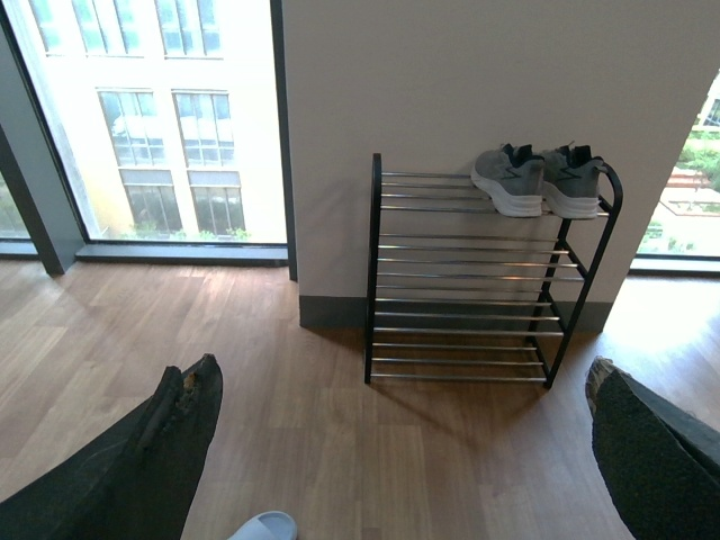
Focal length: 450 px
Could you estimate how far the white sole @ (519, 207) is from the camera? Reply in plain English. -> As far as I can tell, the white sole @ (519, 207) is 32.3 inches from the camera.
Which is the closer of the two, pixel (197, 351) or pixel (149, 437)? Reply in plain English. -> In this photo, of pixel (197, 351) and pixel (149, 437), the one closer to the camera is pixel (149, 437).
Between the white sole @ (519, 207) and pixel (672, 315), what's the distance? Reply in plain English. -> Straight-line distance, the white sole @ (519, 207) to pixel (672, 315): 33.4 inches.
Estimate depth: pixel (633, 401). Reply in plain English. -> In this image, the depth of pixel (633, 401) is roughly 3.3 inches.
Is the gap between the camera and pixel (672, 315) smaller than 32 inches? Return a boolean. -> false
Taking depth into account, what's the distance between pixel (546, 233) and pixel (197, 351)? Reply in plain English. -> The distance of pixel (546, 233) from pixel (197, 351) is about 37.1 inches.
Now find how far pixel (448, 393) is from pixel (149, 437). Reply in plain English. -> From pixel (149, 437) to pixel (448, 393) it is 41.3 inches.
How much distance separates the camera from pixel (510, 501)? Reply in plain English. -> The camera sees pixel (510, 501) at a depth of 32.9 inches.
